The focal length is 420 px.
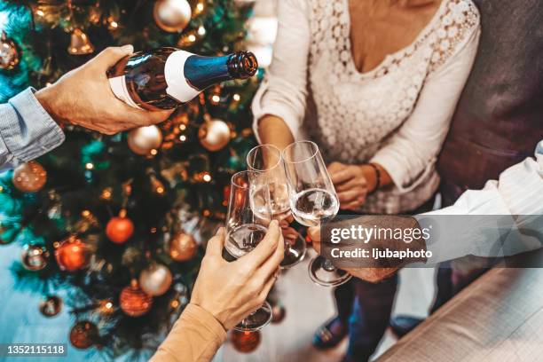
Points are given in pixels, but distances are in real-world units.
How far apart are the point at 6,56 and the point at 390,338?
5.19 feet

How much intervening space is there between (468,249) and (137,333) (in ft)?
3.76

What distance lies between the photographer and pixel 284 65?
47.9 inches

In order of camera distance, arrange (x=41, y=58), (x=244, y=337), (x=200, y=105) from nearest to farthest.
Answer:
(x=41, y=58), (x=200, y=105), (x=244, y=337)

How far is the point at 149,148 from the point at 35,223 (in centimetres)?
45

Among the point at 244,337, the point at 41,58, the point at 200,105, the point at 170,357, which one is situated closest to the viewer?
the point at 170,357

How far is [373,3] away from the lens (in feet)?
3.69

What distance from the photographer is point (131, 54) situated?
83cm

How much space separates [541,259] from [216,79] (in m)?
0.89

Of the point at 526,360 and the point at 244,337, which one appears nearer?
the point at 526,360

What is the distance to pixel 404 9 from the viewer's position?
1.09 metres

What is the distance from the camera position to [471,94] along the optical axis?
3.67 feet

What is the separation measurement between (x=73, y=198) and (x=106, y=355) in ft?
1.99

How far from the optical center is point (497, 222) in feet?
3.16

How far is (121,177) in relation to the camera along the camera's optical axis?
1.30m

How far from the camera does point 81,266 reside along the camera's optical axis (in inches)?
50.1

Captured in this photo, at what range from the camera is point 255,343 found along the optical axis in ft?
5.29

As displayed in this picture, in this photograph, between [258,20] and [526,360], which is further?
[258,20]

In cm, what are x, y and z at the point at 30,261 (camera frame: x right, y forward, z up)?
(-73, 129, -24)

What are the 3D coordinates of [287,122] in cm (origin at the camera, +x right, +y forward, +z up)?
(5, 122, 17)

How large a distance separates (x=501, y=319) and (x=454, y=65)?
63cm

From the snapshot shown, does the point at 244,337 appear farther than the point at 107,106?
Yes

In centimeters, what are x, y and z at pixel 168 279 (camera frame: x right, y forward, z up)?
(-33, 134, -31)
